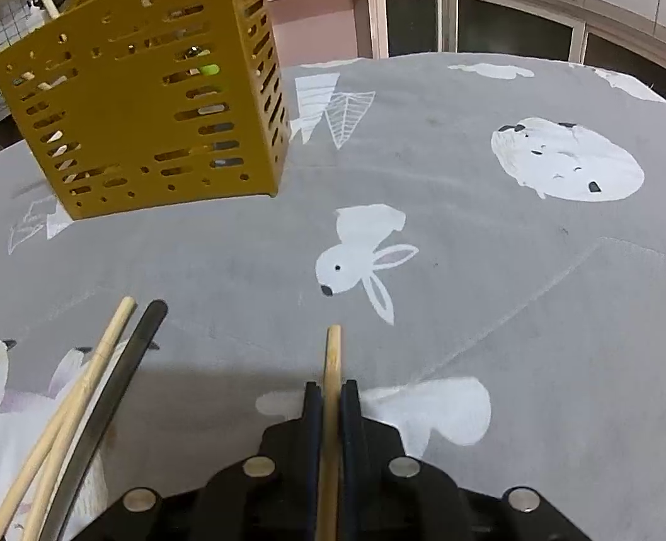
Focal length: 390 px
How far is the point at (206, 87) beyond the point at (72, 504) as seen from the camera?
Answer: about 6.3 cm
